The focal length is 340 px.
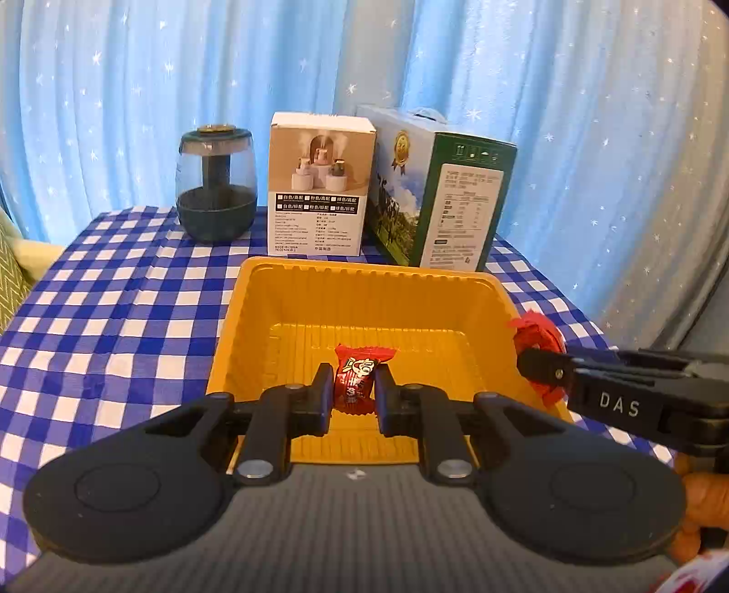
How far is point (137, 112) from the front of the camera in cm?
58.7

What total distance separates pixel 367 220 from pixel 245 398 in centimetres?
37.8

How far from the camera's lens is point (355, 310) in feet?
1.155

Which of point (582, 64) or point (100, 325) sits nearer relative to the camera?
point (100, 325)

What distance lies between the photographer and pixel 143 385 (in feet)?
0.842

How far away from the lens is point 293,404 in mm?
94

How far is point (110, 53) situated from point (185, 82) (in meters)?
0.258

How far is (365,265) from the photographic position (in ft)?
1.115

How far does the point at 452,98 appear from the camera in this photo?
576 mm

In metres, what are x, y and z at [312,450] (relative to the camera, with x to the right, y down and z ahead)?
(-0.040, 0.121, 0.245)

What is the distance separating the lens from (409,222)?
40.9cm

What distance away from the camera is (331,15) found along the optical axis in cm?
53.5

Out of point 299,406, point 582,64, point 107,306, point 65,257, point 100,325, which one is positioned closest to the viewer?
point 299,406

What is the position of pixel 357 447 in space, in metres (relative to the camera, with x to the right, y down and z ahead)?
(-0.005, 0.120, 0.252)

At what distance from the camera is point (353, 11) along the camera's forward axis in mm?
439

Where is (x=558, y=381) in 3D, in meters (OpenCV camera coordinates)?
(0.105, 0.046, 0.158)

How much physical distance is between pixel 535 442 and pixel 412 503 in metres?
0.033

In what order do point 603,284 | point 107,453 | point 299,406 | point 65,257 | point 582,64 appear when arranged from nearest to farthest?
1. point 107,453
2. point 299,406
3. point 65,257
4. point 582,64
5. point 603,284

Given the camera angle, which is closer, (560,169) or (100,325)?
(100,325)

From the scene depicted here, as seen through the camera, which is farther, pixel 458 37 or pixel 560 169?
pixel 560 169

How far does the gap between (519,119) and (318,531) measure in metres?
0.837

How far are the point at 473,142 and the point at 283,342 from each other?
30.2 cm

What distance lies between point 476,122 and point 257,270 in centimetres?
54.7
